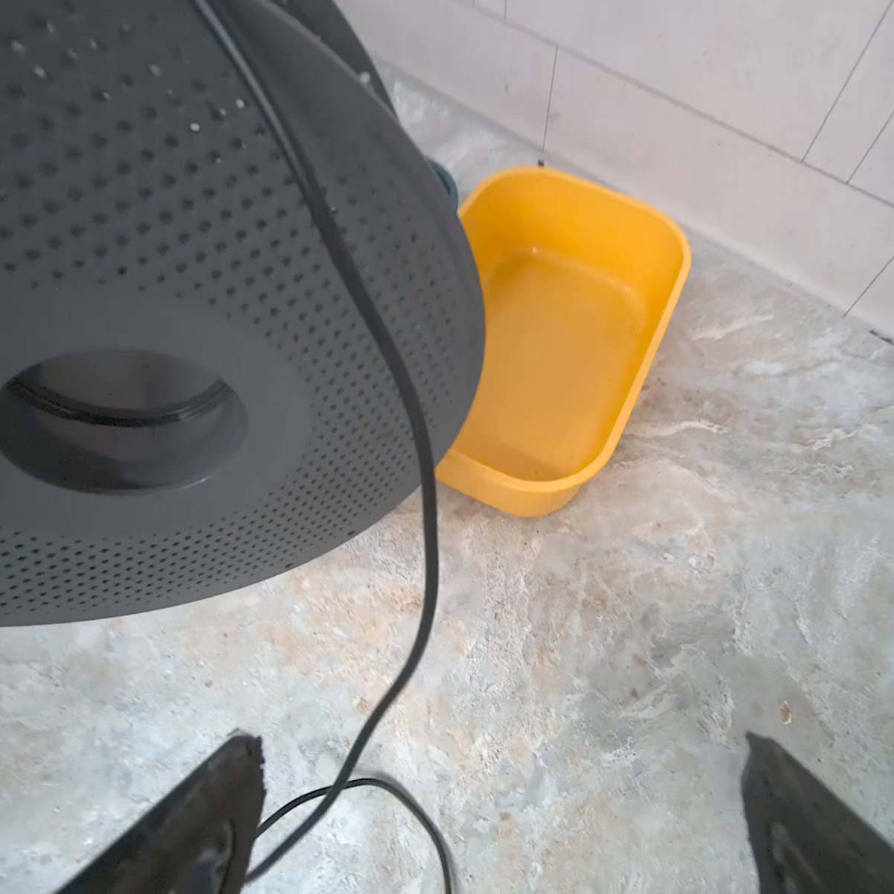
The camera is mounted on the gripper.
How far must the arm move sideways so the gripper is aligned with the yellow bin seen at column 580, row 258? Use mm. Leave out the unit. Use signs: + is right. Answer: 74
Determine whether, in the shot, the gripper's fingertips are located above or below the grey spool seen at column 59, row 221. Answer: below
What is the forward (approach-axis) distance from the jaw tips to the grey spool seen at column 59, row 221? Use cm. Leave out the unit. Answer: 3.9
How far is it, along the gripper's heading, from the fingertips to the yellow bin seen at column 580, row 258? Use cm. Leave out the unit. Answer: 38.9
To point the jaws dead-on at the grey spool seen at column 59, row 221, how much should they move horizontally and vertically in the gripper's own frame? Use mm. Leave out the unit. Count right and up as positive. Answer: (-77, 86)
